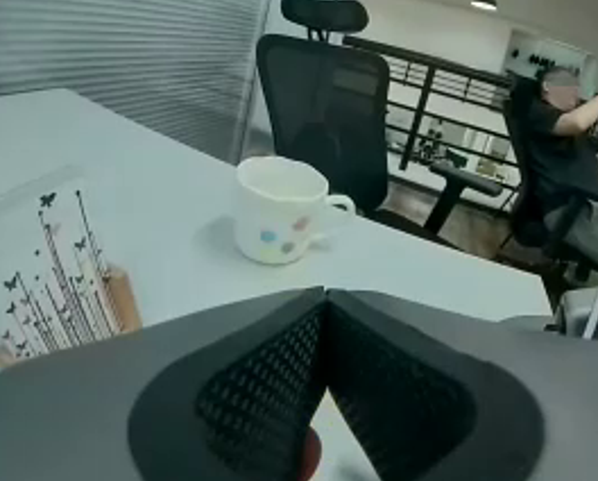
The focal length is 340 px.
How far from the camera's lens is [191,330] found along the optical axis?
8.6 centimetres

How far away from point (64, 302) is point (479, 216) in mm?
2746

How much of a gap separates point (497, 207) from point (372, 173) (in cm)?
185.1

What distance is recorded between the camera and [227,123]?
1.503 meters

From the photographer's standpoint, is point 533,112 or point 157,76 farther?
point 533,112

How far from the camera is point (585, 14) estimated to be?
2646mm

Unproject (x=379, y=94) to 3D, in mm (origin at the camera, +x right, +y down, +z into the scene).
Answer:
(294, -521, 1139)

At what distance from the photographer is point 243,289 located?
35.7 centimetres

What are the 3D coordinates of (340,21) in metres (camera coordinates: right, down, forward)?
(0.143, -0.773, 1.042)

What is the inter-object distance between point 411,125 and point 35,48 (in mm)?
2476

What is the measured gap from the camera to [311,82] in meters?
1.020

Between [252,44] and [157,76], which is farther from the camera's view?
[252,44]

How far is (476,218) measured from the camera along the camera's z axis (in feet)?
8.013

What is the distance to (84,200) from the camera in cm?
22.0

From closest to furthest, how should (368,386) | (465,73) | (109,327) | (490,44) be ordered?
(368,386)
(109,327)
(465,73)
(490,44)

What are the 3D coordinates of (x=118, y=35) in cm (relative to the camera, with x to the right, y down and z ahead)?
(-51.9, -52.1, 77.4)

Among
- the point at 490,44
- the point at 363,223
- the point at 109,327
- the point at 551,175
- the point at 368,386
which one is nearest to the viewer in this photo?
the point at 368,386

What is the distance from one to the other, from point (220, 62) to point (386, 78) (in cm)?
67.1

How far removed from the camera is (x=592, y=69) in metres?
2.937

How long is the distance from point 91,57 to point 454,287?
95.8 centimetres

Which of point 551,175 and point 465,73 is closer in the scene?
point 551,175

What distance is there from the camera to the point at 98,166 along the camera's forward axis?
47.4cm

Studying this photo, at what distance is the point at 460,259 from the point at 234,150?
142.0 cm
